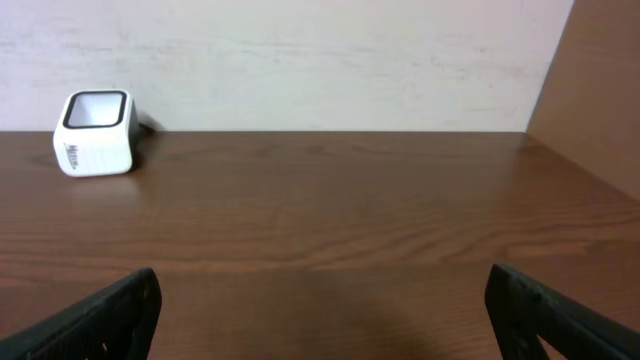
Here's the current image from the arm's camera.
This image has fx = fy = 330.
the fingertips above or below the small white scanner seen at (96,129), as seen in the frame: below
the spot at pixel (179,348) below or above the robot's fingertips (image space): below
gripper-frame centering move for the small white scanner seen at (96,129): left: 11.5 inches and down: 1.8 inches
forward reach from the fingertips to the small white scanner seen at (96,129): 13.3 inches
